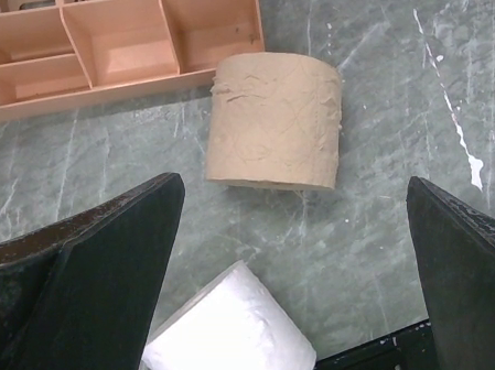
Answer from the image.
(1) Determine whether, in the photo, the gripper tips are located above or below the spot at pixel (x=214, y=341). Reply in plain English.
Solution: The gripper tips appear above the spot at pixel (x=214, y=341) in the photo.
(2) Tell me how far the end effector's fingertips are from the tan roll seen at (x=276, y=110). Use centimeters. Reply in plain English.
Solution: It's 20.1 cm.
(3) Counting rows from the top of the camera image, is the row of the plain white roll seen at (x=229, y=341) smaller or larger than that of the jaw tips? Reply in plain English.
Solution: The row number is larger for the plain white roll seen at (x=229, y=341).
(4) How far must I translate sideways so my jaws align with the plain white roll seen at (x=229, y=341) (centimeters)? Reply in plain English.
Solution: Roughly 6.1 cm to the left.
